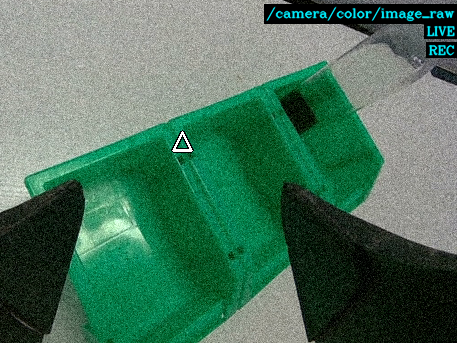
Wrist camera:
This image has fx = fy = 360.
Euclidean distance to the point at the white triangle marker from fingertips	15 cm
